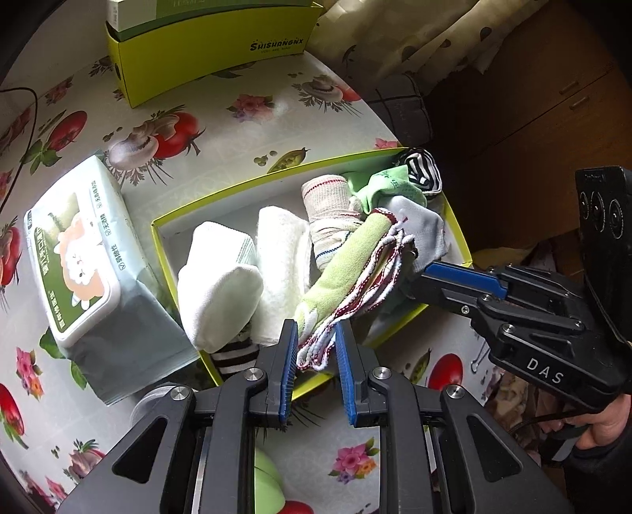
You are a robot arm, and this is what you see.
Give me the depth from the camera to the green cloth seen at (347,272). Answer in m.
Estimated at 0.146 m.
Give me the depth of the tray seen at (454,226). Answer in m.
Estimated at 0.249 m.
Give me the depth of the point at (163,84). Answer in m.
Estimated at 0.180 m.
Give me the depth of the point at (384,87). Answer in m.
Estimated at 0.503 m.
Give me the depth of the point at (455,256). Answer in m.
Estimated at 0.260 m.
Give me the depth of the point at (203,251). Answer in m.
Estimated at 0.140 m.
